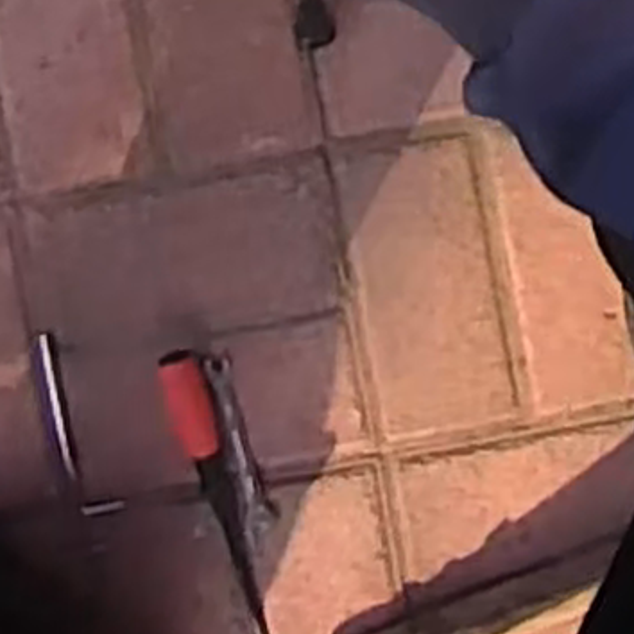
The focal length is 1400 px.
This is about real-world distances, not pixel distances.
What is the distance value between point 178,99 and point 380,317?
0.190m

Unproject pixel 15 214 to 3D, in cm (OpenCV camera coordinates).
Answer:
(-19.2, -6.6, 89.4)

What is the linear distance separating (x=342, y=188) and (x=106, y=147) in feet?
0.501

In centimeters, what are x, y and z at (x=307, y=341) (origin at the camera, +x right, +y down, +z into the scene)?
(-0.6, 1.5, 89.9)

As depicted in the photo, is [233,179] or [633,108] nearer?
[633,108]

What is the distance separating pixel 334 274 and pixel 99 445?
0.600 feet

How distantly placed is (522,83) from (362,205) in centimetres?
54.6

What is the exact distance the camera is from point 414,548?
910 millimetres

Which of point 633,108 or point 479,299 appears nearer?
point 633,108

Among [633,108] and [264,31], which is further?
[264,31]

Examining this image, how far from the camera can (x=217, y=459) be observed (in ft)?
2.942

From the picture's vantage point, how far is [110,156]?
88.8 centimetres

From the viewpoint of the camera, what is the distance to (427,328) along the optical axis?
0.903 meters

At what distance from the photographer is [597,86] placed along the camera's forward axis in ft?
1.141

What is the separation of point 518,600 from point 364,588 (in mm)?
98

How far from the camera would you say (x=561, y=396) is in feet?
3.002

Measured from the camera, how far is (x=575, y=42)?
339 millimetres

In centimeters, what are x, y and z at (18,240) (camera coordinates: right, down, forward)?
(-19.0, -4.9, 89.5)

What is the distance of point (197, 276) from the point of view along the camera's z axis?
896mm

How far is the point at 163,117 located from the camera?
0.889 m

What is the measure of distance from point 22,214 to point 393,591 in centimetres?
33.7
